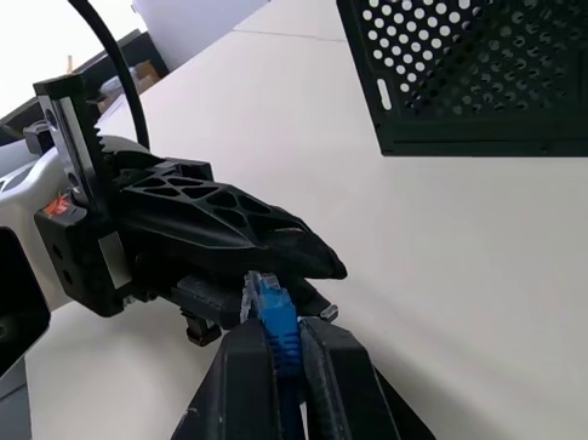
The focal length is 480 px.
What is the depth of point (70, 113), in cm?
14.6
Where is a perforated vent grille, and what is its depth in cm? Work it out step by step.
Position in the image: (455, 57)
Edge pixels: (372, 59), (575, 59)
Size in the image = 575 − 372 = 203 px
True size ≈ 9.2 cm
Depth = focal length × true size ÷ size in the image = 480 × 9.2 ÷ 203 = 21.8 cm
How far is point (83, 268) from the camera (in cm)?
16.1
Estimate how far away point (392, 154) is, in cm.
29.6
